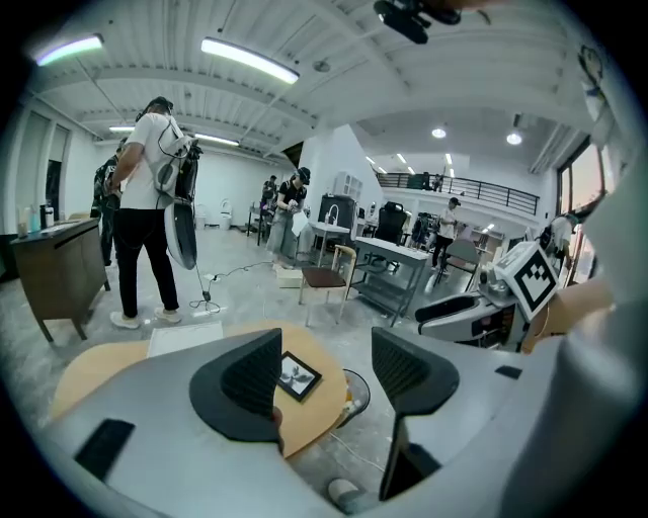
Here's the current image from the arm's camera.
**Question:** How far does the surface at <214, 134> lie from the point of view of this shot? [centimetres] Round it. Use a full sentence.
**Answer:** Measured from the camera, the surface at <214, 134> is 292 centimetres away.

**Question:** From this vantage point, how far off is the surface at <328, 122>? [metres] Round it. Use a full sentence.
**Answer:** The surface at <328, 122> is at a depth of 2.29 metres.

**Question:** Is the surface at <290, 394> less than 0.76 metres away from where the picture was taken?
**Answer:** Yes

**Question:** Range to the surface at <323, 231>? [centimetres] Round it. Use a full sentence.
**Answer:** The camera is separated from the surface at <323, 231> by 205 centimetres.

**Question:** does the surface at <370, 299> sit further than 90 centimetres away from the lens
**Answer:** Yes

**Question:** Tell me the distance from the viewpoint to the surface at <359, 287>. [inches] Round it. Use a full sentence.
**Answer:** The distance from the camera to the surface at <359, 287> is 73 inches.

